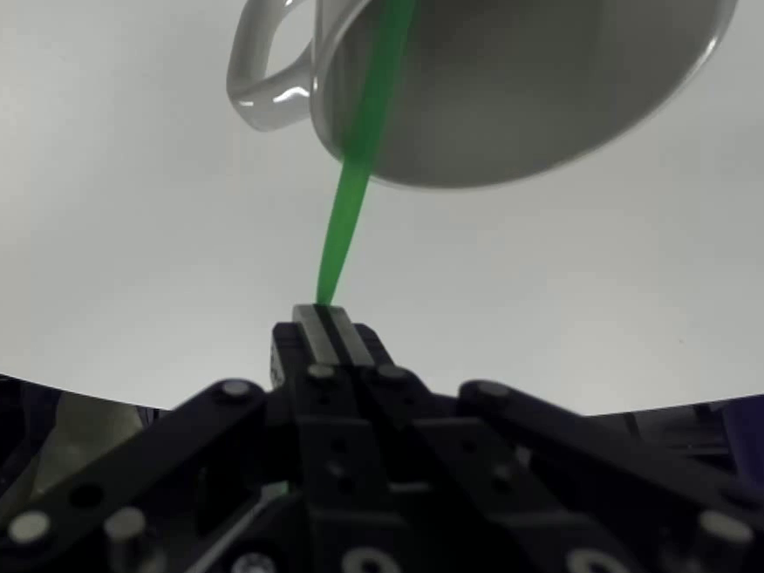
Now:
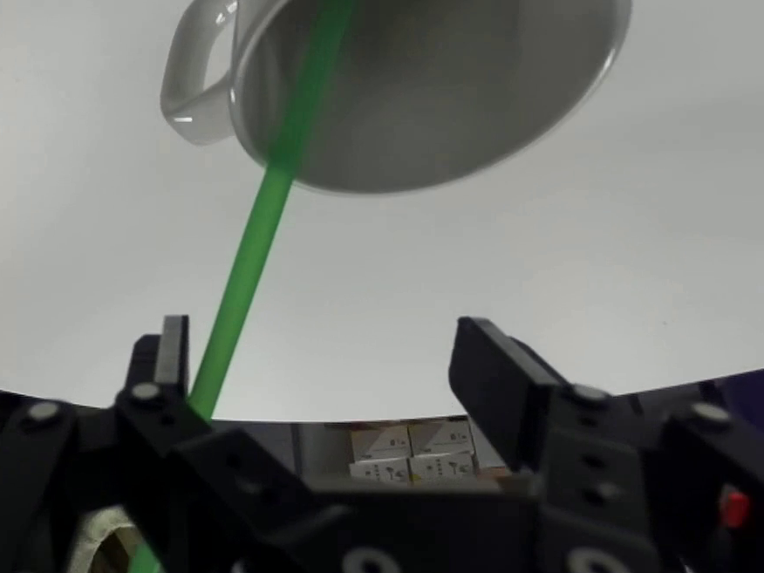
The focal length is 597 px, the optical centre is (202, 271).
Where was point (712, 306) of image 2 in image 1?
[731, 326]
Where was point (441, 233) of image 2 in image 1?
[468, 238]
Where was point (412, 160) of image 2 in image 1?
[477, 156]
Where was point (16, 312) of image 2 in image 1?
[31, 298]
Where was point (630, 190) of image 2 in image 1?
[663, 204]
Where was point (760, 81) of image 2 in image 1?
out of view
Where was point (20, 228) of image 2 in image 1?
[44, 212]
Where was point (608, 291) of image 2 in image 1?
[628, 306]
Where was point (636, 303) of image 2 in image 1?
[654, 319]
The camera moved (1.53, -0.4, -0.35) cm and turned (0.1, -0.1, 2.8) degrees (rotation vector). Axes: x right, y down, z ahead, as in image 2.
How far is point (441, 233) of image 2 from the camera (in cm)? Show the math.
Match in image 1: (468, 238)
Lens distortion: small
Without the rotation = (468, 238) rotated by (-0.1, 0.1, -2.8) degrees = (467, 226)
Disparity in x = 467 - 441 = 26 px
Pixels from centre = 467 - 202 = 265 px
Depth = (focal length * move right - pixels from centre * move ahead) / disparity = (597 * 1.53 - 265 * (-0.35)) / 26 = (913.41 - (-92.75)) / 26 = 1006.16 / 26 = 38.7 cm
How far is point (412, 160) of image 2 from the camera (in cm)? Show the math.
Match in image 1: (477, 156)
Lens distortion: small
Without the rotation = (477, 156) rotated by (-0.1, 0.1, -2.8) degrees = (472, 144)
Disparity in x = 472 - 412 = 60 px
Pixels from centre = 472 - 202 = 270 px
Depth = (focal length * move right - pixels from centre * move ahead) / disparity = (597 * 1.53 - 270 * (-0.35)) / 60 = (913.41 - (-94.5)) / 60 = 1007.91 / 60 = 16.8 cm
